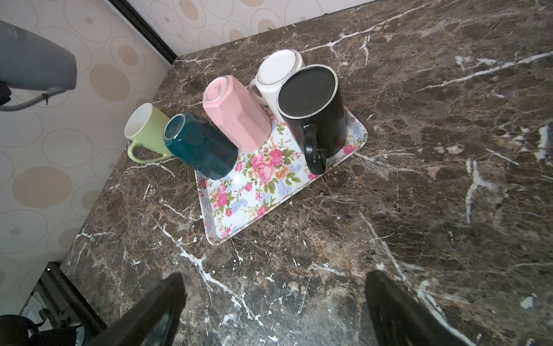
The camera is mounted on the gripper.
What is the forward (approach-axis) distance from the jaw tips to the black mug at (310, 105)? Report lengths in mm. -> About 174 mm
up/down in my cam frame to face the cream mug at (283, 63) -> Up
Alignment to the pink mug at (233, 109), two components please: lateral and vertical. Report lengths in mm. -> 62 mm left / 33 mm up
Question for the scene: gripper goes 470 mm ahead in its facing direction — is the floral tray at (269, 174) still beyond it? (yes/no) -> No
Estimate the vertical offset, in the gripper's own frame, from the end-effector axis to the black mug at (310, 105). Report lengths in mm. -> 50 mm up
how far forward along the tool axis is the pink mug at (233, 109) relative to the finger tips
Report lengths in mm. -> About 240 mm
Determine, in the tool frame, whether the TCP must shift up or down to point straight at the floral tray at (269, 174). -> Down
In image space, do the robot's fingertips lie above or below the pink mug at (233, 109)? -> Below
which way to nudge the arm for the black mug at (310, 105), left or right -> Right
